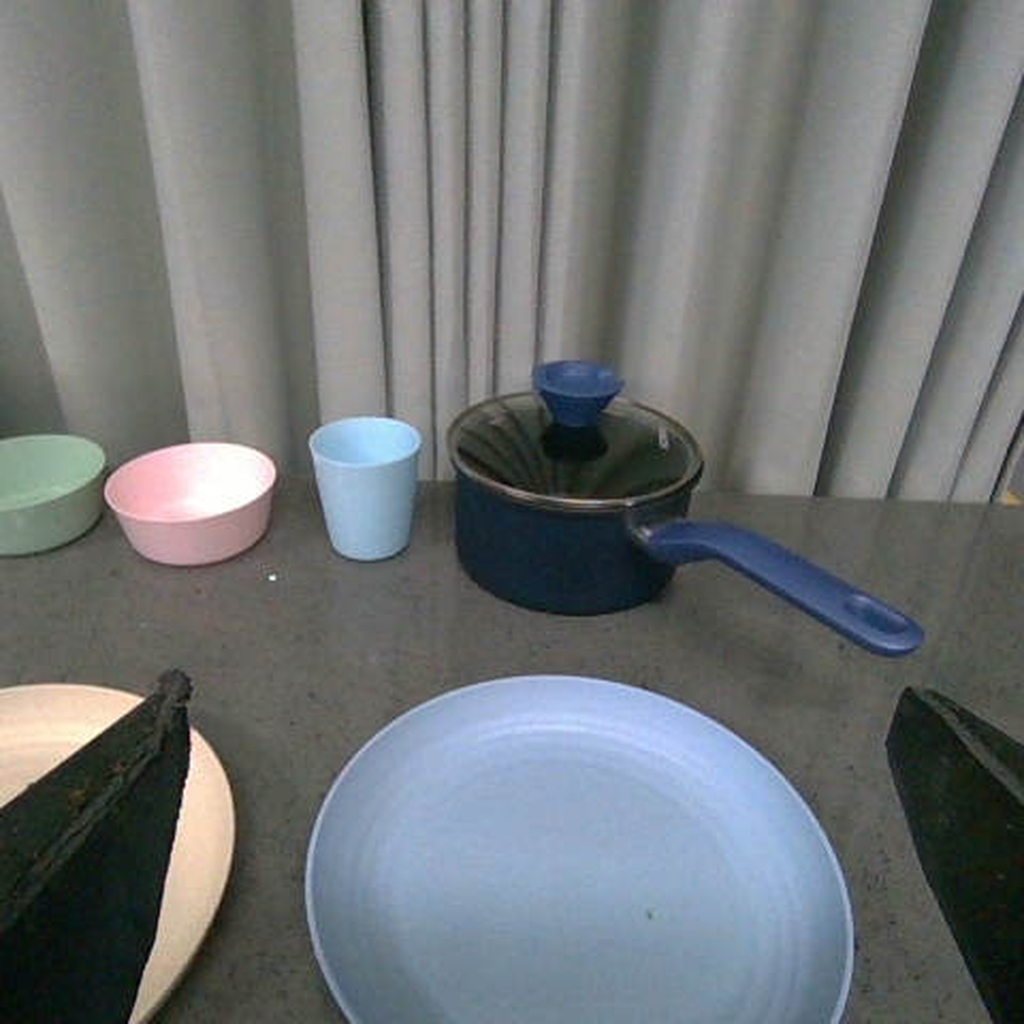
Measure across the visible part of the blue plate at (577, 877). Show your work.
Actual size: about 22.5 cm
Edge pixels: (308, 850), (833, 850)
Size in pixels = 833 - 308 = 525 px
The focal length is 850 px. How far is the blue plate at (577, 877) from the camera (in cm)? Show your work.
Distance = focal length * actual size / size in pixels = 850 * 22.5 / 525 = 36.4 cm
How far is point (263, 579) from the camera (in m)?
0.588
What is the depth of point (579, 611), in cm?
55.3
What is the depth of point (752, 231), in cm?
63.0
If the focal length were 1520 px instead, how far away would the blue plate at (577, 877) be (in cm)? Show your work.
Distance = focal length * actual size / size in pixels = 1520 * 22.5 / 525 = 65.1 cm
